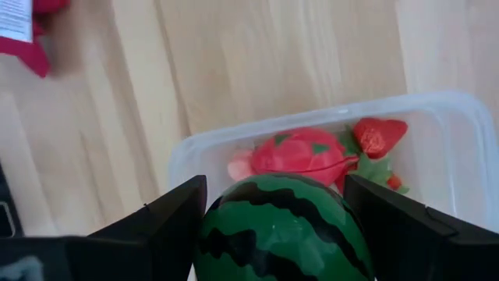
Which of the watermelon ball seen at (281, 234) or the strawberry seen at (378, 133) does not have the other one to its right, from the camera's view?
the strawberry
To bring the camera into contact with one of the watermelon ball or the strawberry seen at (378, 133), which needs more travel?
the strawberry
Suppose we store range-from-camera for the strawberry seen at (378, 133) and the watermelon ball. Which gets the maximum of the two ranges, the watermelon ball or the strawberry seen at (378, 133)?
the strawberry
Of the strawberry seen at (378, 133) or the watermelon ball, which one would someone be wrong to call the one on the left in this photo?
the strawberry
